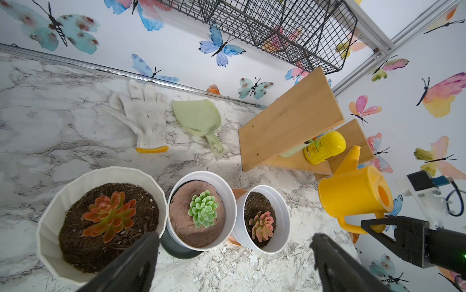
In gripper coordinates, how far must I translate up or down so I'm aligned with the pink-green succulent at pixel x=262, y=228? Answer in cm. Down: 21.7 cm.
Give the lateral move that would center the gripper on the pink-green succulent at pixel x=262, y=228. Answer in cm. Right: 6.0 cm.
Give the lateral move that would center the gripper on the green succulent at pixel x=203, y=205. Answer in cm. Left: 5.8 cm.
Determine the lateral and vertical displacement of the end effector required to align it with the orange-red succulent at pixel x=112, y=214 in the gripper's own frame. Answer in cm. Left: 17.7 cm and down: 9.7 cm.
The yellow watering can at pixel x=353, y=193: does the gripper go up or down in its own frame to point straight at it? Down.
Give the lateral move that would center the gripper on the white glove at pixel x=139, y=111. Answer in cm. Left: 24.7 cm.
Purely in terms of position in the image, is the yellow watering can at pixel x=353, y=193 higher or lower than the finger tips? Higher.
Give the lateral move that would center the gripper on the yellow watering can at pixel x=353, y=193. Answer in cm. Right: 23.8 cm.
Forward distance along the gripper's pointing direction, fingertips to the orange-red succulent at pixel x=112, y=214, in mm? 108 mm.
